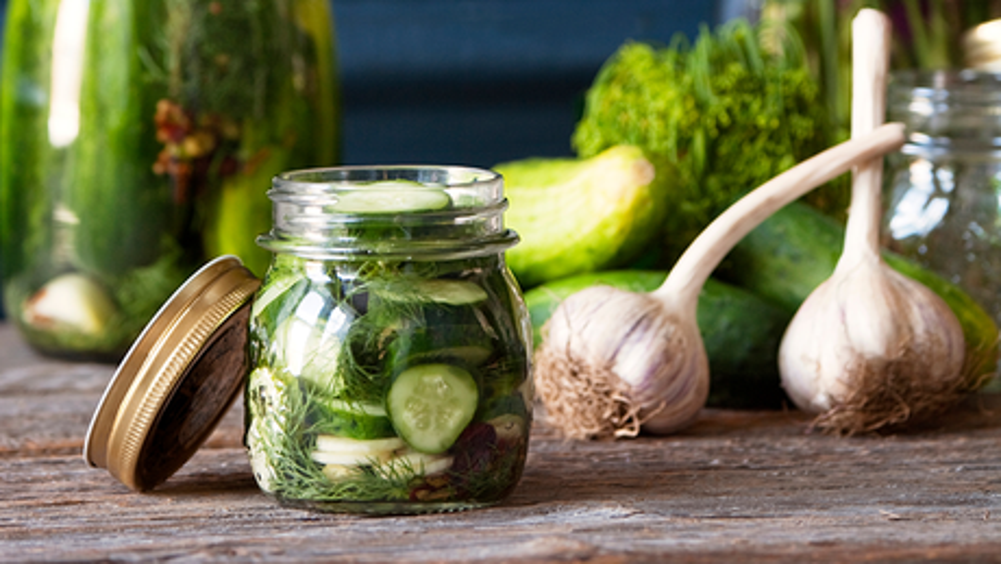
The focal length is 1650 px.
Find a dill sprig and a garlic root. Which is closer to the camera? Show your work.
Dill sprig: pixel (710, 118), depth ≈ 68.9 cm
Garlic root: pixel (867, 301), depth ≈ 56.3 cm
Compare the depths: 56.3 < 68.9
Closer: garlic root
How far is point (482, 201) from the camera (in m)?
0.491
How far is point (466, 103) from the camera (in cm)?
92.5
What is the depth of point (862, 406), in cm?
56.5
